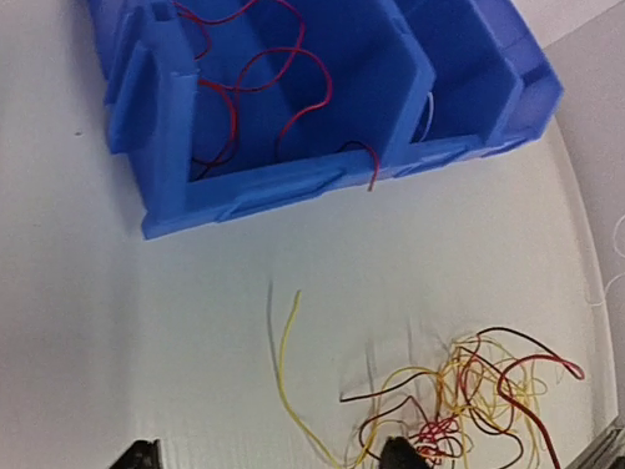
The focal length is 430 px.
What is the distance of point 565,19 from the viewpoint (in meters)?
0.658

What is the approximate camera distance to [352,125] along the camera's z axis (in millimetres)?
264

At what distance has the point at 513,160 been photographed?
51.4 cm

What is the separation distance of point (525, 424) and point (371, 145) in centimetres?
33.6

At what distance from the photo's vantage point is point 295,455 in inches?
9.15

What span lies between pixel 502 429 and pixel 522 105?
14.06 inches

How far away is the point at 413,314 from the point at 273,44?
23.3cm

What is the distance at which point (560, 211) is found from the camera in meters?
0.569

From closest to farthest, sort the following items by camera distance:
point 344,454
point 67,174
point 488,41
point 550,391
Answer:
point 67,174, point 344,454, point 488,41, point 550,391

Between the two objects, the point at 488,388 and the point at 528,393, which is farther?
the point at 528,393

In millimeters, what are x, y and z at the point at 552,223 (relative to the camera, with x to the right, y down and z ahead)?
(338, -16, 535)

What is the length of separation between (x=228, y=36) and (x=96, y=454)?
29.3 cm

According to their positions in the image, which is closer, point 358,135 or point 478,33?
point 358,135

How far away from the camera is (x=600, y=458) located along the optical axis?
1.549ft

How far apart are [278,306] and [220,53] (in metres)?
0.185

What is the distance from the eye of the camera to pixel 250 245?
0.258 m

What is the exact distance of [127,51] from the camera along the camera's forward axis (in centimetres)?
16.0

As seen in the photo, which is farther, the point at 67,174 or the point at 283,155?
the point at 283,155

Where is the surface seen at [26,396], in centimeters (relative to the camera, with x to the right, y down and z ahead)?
(-13.6, 7.8, 16.1)

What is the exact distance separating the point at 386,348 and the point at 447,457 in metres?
0.112

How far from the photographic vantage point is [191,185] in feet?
0.607

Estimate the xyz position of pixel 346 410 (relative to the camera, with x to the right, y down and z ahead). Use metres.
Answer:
(0.024, 0.115, 0.261)

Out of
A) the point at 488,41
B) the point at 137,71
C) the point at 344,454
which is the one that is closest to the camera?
the point at 137,71
